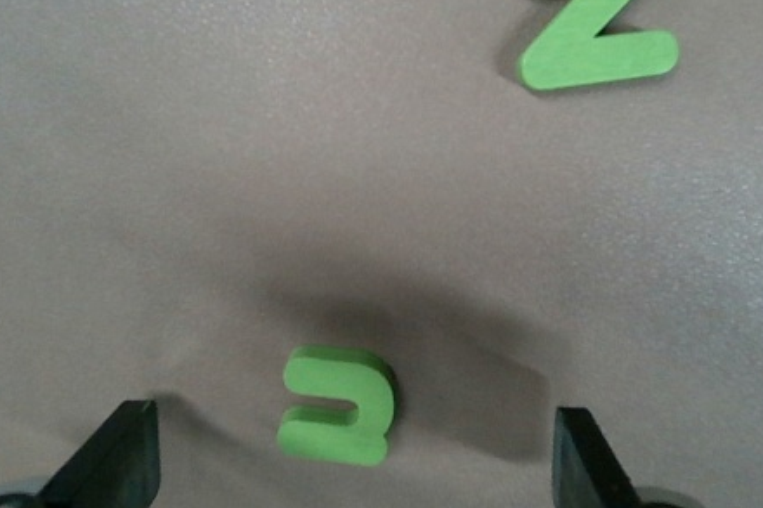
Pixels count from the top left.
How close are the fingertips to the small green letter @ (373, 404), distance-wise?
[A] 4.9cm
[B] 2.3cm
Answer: [B]
